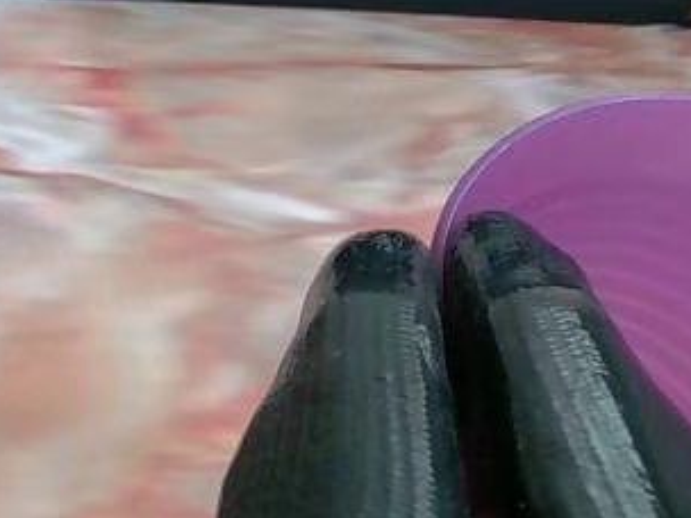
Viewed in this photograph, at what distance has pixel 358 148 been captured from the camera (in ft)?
1.791

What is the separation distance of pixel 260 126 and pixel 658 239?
44.5 centimetres

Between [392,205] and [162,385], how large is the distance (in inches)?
7.27

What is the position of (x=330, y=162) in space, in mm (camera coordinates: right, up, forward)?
(-9, 56, 525)

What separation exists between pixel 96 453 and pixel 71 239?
141mm

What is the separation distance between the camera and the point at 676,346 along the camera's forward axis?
0.462 ft

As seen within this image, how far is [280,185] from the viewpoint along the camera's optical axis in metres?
0.493

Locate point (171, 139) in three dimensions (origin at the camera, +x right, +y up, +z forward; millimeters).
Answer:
(-100, 69, 526)

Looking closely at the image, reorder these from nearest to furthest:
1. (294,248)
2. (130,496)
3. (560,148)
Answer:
(560,148)
(130,496)
(294,248)

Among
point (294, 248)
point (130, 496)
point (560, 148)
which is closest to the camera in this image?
point (560, 148)

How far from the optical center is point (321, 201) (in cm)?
48.3

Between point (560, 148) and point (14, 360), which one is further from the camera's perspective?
point (14, 360)

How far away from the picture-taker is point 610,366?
0.222ft

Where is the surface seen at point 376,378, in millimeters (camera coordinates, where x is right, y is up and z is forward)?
(2, -9, 67)

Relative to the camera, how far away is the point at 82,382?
13.39 inches

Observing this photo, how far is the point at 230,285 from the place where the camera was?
0.406 metres

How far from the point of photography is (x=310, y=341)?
0.075 meters

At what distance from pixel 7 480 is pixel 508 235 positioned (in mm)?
250

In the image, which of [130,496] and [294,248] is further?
[294,248]

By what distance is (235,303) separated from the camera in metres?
0.395

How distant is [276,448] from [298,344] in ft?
0.045

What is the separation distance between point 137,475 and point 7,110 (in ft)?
1.024
